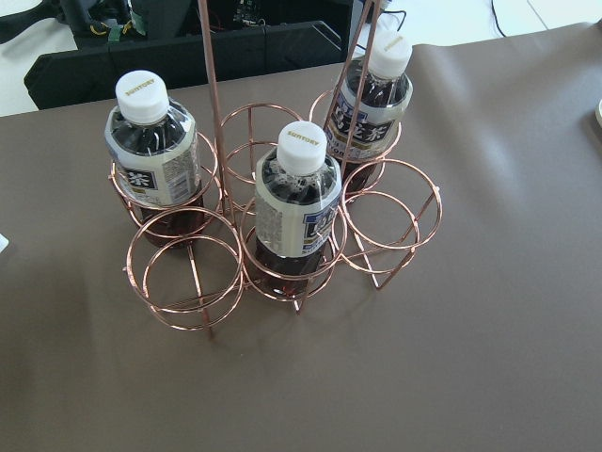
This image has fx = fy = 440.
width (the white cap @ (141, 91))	3 centimetres
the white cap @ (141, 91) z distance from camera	27 centimetres
